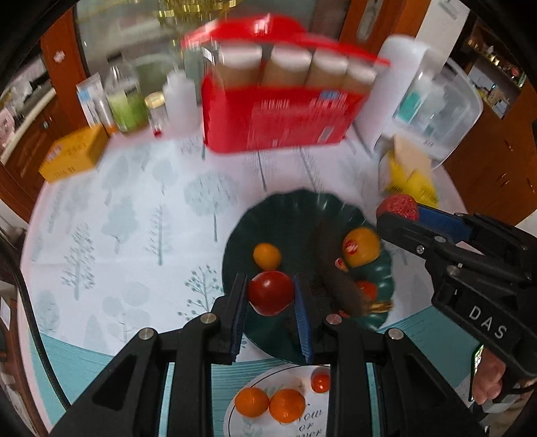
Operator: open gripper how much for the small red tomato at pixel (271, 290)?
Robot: ~2.7 centimeters
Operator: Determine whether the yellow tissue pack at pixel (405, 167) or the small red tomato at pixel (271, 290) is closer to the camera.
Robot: The small red tomato
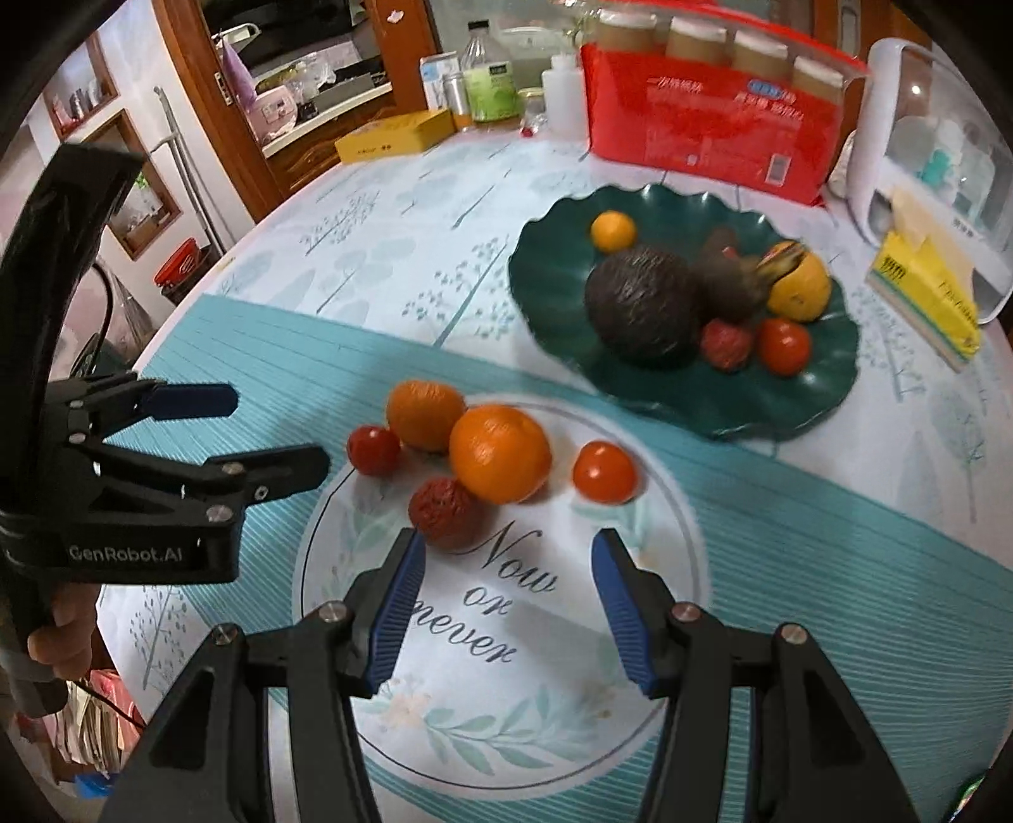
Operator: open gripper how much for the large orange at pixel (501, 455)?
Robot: ~4.2 centimeters
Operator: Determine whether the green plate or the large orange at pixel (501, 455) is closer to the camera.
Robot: The large orange
